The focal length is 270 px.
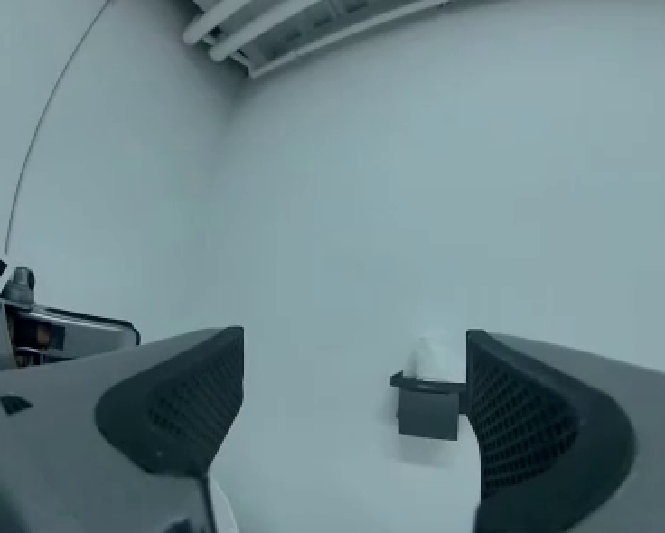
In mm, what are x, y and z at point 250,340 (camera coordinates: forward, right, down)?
(911, -271, 252)

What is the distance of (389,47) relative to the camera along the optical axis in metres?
0.873

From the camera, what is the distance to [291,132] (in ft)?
3.384

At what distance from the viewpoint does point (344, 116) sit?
0.912 metres

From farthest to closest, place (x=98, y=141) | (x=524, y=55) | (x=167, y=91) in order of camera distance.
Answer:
(x=167, y=91) → (x=98, y=141) → (x=524, y=55)

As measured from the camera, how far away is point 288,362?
0.820 meters

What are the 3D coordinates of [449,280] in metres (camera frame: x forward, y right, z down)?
(0.638, 0.280, 0.042)

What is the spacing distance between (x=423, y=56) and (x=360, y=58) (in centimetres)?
29.8

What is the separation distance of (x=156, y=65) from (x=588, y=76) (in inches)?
67.50

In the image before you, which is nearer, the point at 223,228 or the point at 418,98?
the point at 418,98

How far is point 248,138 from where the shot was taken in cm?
117.8

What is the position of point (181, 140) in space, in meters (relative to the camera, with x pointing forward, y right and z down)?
(1.103, -0.728, -0.564)

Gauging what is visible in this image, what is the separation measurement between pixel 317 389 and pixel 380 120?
0.865 meters

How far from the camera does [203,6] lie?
90.7cm

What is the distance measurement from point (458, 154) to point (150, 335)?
1.312m

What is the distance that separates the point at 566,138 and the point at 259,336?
1.078 meters

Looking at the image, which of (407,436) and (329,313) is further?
(329,313)

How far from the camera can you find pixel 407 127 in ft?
2.517

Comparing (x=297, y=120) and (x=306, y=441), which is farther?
(x=297, y=120)

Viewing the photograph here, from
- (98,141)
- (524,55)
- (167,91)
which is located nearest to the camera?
(524,55)

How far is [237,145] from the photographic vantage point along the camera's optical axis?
3.968ft

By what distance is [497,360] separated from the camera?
71 mm

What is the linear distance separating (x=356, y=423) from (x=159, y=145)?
1.282 m
